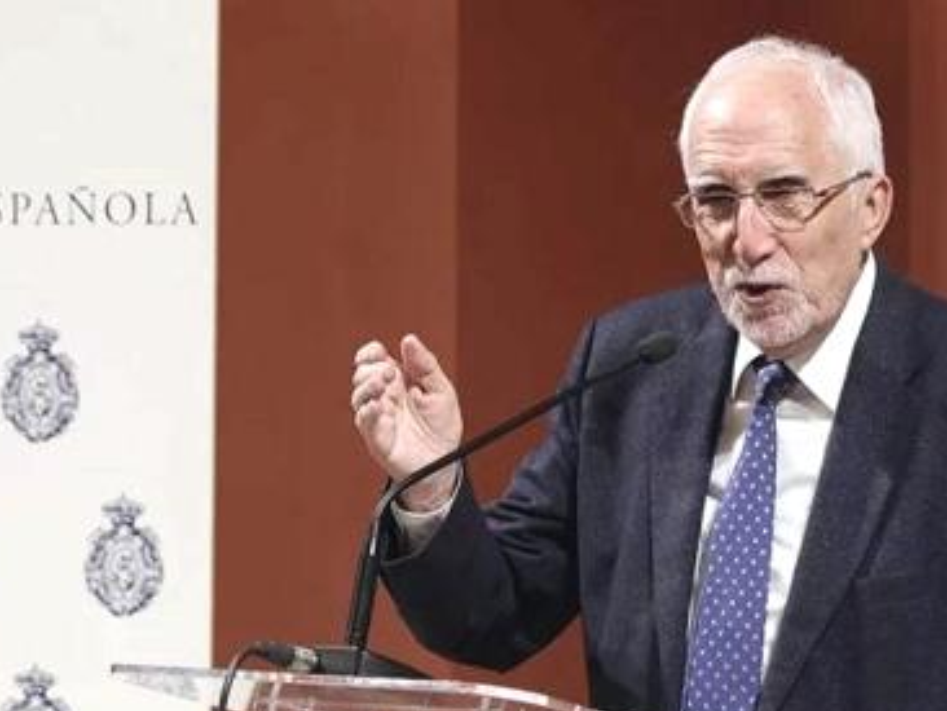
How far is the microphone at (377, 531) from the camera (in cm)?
498.8
